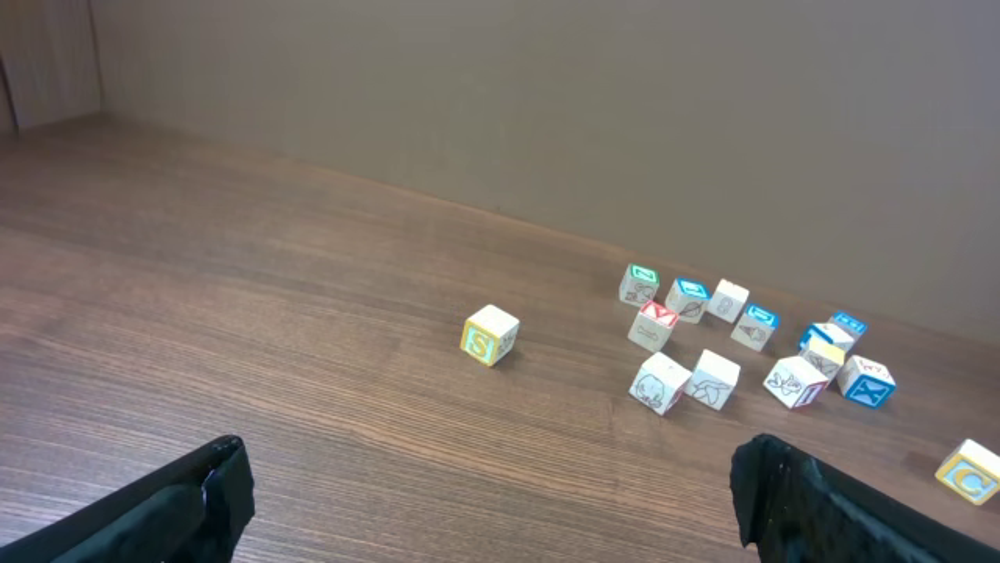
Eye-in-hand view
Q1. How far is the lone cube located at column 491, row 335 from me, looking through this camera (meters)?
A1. 0.368 meters.

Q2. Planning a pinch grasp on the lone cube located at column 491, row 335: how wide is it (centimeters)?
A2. 3.9 centimeters.

